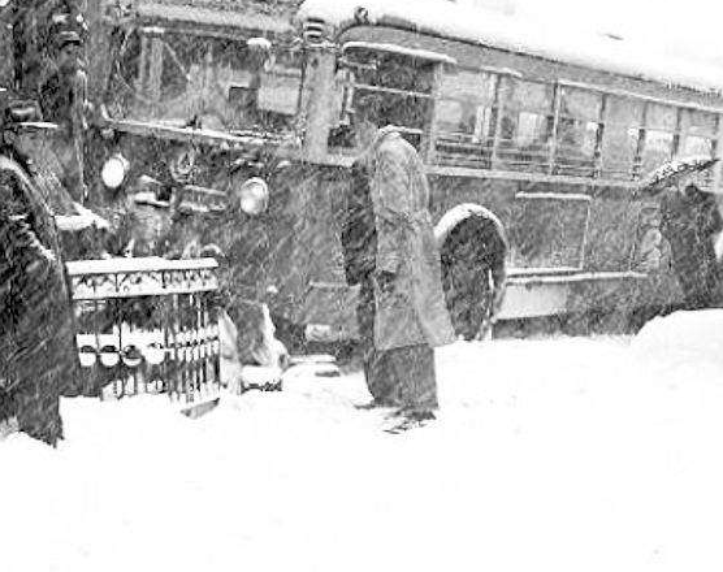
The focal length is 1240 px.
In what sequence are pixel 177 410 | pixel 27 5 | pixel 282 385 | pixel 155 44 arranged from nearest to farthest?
pixel 177 410, pixel 282 385, pixel 155 44, pixel 27 5

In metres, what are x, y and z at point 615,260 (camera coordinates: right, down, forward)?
(2.26, -0.22, 10.90)

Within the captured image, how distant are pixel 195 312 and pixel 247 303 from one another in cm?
141

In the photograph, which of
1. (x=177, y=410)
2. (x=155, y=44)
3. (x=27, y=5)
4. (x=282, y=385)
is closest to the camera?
(x=177, y=410)

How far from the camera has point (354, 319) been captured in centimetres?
843

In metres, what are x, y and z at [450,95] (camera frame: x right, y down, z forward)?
(0.66, -1.41, 9.09)

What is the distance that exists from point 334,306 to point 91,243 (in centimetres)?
169

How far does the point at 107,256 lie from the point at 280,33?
1974mm

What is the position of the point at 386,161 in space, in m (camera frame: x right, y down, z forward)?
(0.13, -0.65, 6.47)

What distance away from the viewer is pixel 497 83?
9.43 metres

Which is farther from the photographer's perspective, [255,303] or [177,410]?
[255,303]

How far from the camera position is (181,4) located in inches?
349

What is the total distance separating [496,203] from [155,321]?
396cm

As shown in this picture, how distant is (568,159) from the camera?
1009 centimetres

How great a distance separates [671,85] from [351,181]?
5476 mm

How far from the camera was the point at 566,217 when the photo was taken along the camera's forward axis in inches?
399

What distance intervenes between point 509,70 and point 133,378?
4.50 meters

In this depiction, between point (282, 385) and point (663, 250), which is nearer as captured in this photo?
point (282, 385)

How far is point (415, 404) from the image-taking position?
21.3 feet

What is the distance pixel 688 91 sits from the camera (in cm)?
1153

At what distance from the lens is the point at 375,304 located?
6.66 m

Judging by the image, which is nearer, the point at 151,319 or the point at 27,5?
the point at 151,319

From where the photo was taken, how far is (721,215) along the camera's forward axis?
11.7 m
